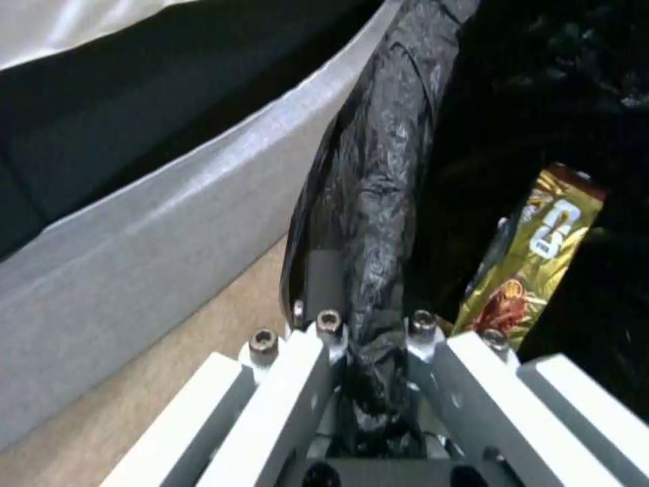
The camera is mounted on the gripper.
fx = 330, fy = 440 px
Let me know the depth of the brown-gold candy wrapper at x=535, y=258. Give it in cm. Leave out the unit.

20.8

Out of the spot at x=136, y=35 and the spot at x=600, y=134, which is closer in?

spot at x=600, y=134

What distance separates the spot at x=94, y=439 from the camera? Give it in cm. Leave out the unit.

41.0

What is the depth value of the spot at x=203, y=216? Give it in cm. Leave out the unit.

42.1

